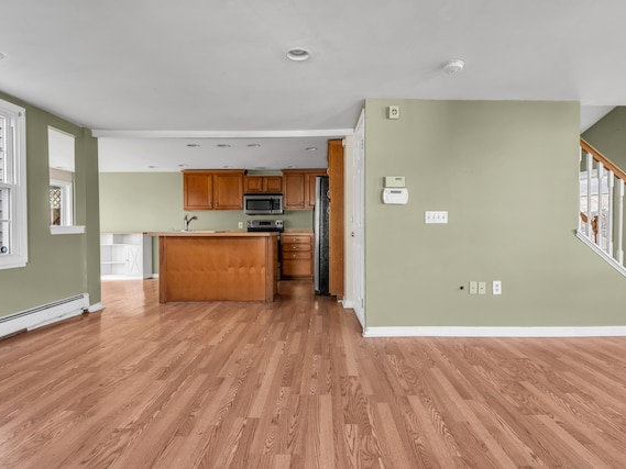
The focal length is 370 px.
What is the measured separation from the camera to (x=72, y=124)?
4.23 meters

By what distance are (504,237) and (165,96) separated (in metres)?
3.26

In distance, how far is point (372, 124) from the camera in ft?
10.9

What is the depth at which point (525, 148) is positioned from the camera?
3313 millimetres

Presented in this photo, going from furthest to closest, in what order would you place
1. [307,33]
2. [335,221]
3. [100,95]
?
1. [335,221]
2. [100,95]
3. [307,33]

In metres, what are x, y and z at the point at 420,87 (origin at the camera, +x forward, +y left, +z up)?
(3.03, -0.89, 1.21)

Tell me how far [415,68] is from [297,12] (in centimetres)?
107

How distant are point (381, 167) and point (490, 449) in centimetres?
234

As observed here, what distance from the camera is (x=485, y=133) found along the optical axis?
3.31m

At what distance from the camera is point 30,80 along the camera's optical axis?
3.00 m

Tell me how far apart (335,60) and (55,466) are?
265cm

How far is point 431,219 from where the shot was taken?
10.9ft

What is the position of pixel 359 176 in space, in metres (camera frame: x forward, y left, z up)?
(3.92, -0.49, 0.62)

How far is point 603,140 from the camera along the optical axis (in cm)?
506

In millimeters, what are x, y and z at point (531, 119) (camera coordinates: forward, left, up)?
(3304, -1990, 1049)

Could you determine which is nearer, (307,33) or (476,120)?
(307,33)

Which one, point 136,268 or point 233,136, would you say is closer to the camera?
point 233,136

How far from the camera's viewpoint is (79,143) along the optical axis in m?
4.38

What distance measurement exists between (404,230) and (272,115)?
1.76m

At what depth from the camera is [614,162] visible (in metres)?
4.94

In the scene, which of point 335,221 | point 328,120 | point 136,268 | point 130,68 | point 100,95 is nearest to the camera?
point 130,68

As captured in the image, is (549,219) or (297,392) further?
(549,219)

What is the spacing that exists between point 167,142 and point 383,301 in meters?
3.80
